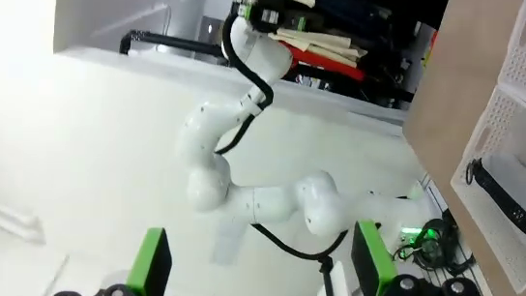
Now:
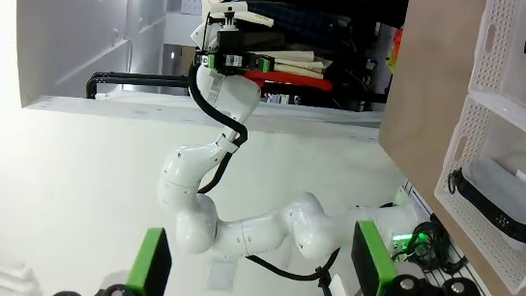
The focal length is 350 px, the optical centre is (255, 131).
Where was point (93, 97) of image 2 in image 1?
[126, 53]
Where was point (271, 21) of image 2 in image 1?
[312, 1]
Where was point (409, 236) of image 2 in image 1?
[418, 231]
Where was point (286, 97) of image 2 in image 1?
[317, 81]
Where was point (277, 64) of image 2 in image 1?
[312, 45]
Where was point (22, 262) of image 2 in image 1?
[30, 208]
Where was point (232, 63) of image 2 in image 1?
[268, 19]
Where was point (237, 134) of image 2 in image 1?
[263, 97]
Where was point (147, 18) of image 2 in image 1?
out of view
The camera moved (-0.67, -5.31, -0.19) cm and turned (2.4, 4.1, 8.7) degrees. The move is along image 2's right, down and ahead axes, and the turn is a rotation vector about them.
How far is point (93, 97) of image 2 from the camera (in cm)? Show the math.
In image 1: (126, 53)
Lens distortion: too large to triangulate
Estimated depth ≈ 212.8 cm
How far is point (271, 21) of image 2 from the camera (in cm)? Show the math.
In image 1: (312, 1)
Lens distortion: too large to triangulate
Estimated depth ≈ 178.2 cm
